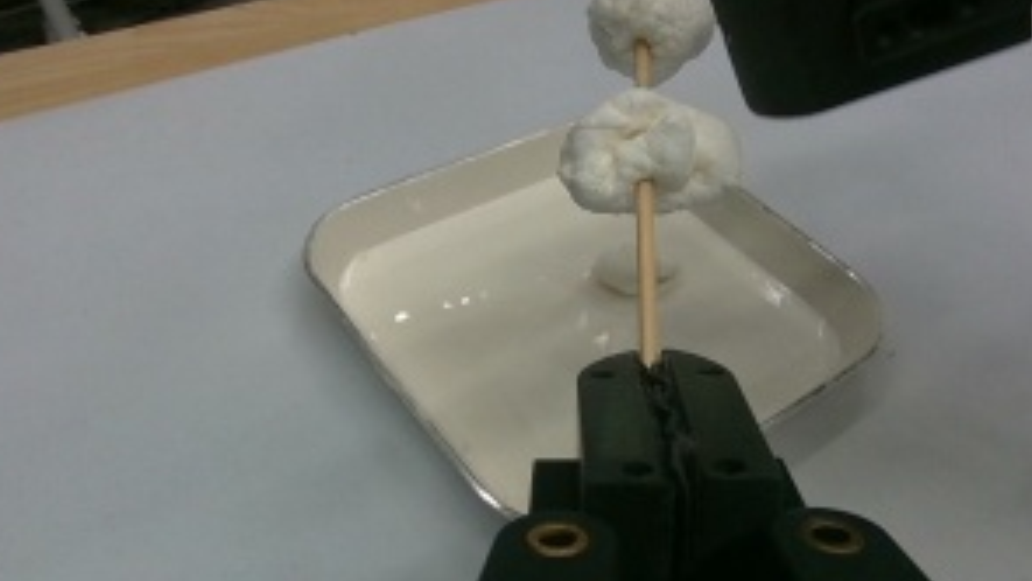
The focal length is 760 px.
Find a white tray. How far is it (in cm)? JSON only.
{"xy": [449, 257], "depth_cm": 27.1}
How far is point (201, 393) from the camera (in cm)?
22.9
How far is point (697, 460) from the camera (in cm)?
7.9
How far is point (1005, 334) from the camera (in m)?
0.272
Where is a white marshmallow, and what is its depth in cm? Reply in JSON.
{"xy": [641, 12], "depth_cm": 11.0}
